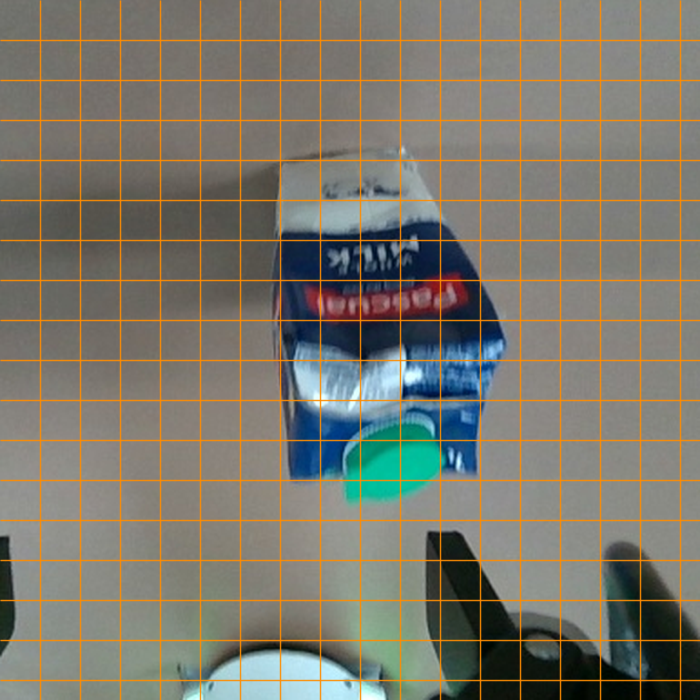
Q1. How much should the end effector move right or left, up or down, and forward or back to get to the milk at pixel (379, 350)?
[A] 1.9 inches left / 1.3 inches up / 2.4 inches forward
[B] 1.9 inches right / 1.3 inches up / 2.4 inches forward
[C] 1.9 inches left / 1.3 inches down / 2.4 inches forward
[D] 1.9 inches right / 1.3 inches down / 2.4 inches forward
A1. [B]

